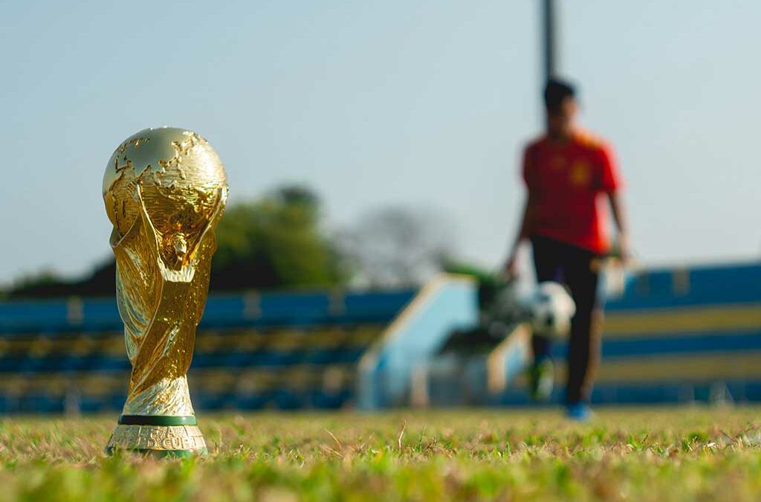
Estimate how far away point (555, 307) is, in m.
6.266
